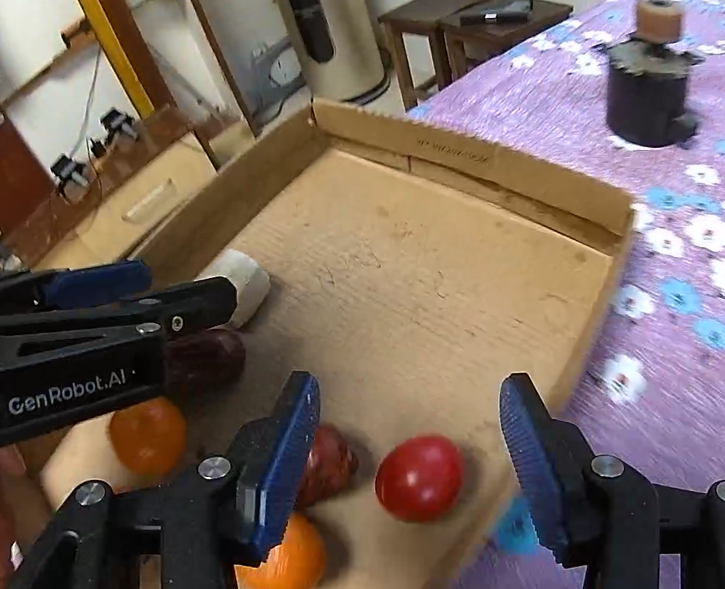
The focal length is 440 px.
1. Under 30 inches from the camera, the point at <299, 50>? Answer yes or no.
No.
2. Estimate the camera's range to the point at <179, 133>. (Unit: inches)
About 58.7 inches from the camera.
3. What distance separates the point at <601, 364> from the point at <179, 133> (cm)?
Close to 166.9 centimeters.
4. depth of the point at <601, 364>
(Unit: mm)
About 164 millimeters.
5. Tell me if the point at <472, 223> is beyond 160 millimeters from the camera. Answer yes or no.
Yes.
